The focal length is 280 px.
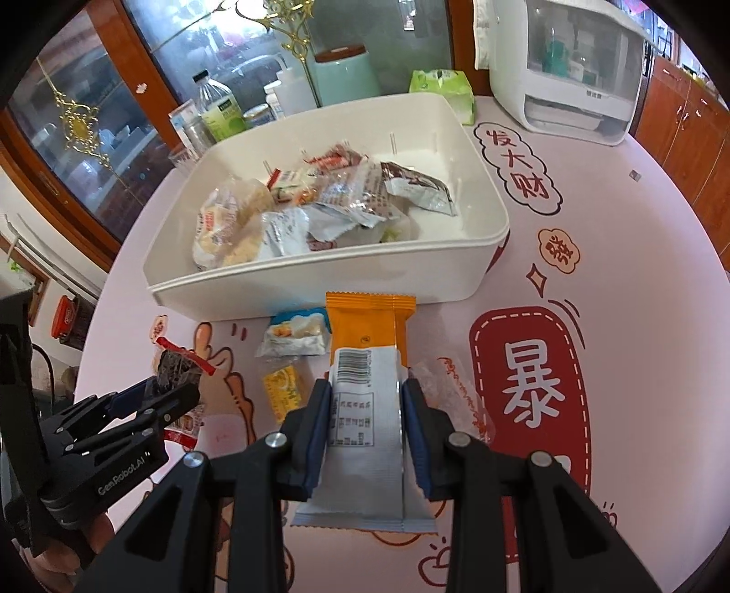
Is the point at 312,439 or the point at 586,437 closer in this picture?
the point at 312,439

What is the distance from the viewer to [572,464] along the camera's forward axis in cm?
14.6

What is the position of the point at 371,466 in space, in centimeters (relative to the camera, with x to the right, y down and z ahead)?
(0.2, 5.6, 9.1)

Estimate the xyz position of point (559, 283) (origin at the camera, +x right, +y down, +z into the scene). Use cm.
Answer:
(17.8, -2.8, 21.1)

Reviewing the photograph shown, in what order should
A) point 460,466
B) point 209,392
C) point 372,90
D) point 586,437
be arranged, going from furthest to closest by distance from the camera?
point 372,90, point 209,392, point 586,437, point 460,466

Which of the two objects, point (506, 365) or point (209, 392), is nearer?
point (506, 365)

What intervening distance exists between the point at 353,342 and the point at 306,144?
305mm

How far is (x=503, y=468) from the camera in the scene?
6.7cm

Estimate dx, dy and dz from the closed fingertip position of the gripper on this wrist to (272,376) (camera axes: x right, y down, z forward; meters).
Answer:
(-0.074, 0.012, 0.078)

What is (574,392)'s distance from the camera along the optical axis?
0.170 meters

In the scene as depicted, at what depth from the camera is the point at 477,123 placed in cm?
34.4

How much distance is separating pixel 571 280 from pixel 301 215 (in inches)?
9.52

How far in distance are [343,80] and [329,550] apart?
0.585m

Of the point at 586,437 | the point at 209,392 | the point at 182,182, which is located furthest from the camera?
the point at 182,182

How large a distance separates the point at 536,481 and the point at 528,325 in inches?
6.90

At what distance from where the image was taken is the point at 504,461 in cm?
6.9

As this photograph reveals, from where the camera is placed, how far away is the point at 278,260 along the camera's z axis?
16.6 centimetres

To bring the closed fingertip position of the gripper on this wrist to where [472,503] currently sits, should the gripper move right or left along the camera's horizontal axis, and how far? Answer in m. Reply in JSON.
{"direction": "right", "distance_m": 0.024}

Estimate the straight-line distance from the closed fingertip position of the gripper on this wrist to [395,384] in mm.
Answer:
19

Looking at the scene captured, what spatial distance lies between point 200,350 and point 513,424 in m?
0.298

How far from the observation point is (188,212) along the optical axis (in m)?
0.265

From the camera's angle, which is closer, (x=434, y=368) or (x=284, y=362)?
(x=434, y=368)

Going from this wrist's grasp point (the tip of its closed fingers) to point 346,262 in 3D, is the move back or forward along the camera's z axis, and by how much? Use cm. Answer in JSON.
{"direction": "forward", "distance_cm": 3.5}

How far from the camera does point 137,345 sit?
28.3cm

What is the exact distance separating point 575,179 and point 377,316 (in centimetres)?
34.9

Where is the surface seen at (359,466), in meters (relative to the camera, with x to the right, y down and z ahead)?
(-0.002, 0.056, 0.091)

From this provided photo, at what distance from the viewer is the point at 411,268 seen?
172 mm
